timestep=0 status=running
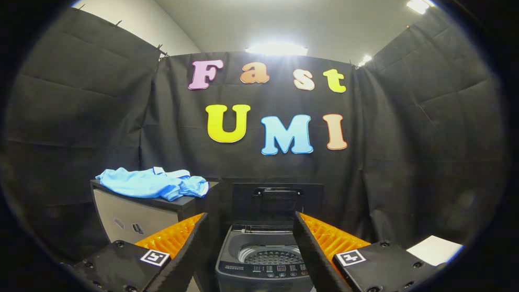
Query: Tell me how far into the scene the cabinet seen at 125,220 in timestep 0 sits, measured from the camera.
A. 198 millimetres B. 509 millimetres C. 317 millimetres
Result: C
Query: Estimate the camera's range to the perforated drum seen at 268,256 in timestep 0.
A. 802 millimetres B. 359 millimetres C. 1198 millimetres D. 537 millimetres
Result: D
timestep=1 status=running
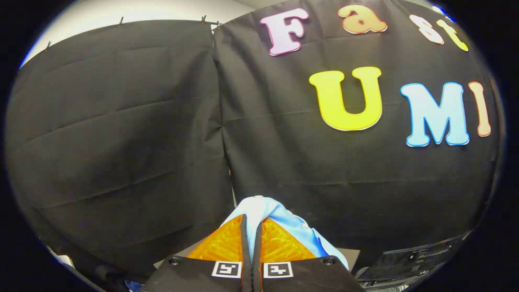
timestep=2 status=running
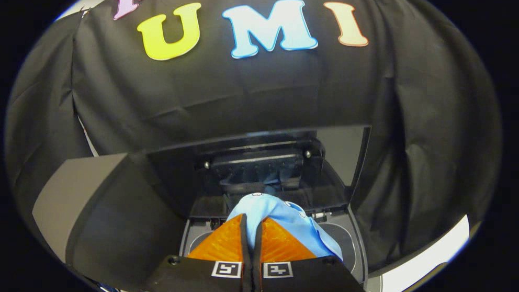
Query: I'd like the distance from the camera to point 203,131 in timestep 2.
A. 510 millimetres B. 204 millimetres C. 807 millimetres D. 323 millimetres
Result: C
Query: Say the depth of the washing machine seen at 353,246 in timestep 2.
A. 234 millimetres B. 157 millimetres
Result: A
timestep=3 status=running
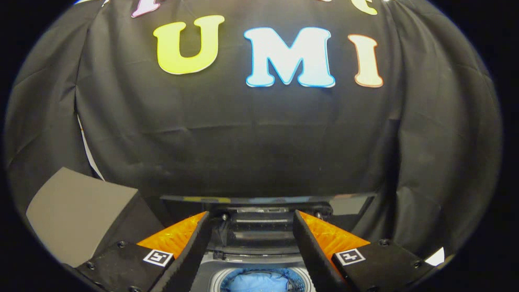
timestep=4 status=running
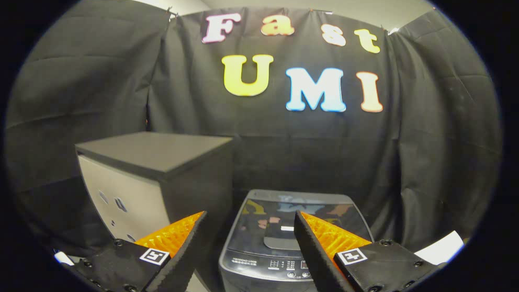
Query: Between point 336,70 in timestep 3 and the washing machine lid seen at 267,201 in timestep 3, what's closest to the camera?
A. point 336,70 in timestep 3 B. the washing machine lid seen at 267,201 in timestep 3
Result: B
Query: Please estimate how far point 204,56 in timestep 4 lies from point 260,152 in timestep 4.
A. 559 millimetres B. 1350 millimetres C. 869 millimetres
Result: A
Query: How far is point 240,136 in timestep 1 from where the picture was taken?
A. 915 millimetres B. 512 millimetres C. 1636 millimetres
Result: A
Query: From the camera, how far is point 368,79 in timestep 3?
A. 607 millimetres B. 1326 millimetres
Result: A
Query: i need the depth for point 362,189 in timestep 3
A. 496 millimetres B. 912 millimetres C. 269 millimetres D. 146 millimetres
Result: B
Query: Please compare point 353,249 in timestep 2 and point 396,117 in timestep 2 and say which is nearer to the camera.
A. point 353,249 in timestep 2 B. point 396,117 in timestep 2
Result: A
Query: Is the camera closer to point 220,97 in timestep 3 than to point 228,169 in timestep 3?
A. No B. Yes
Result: B
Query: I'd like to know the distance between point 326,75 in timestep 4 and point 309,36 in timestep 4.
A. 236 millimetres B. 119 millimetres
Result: A
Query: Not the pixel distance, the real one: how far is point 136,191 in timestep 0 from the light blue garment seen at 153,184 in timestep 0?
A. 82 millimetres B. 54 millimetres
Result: B
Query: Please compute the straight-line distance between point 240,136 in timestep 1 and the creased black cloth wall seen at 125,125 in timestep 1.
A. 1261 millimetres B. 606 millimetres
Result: B
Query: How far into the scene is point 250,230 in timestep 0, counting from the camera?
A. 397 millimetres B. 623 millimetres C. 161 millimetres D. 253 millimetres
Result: B
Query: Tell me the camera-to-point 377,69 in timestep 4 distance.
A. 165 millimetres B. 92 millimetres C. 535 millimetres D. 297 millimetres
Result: C
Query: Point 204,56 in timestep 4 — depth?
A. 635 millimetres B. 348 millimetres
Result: A
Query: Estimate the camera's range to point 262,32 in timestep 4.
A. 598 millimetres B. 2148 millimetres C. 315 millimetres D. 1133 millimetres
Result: A
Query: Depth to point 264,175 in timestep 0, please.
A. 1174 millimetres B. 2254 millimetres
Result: A
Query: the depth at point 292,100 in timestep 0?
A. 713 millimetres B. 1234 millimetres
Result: B
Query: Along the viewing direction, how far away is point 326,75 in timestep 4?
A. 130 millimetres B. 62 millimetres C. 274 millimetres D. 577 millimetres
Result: D
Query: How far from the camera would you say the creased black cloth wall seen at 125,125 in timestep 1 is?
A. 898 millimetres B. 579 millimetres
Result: B
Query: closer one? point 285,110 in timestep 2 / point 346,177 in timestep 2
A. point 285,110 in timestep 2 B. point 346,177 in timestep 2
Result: B
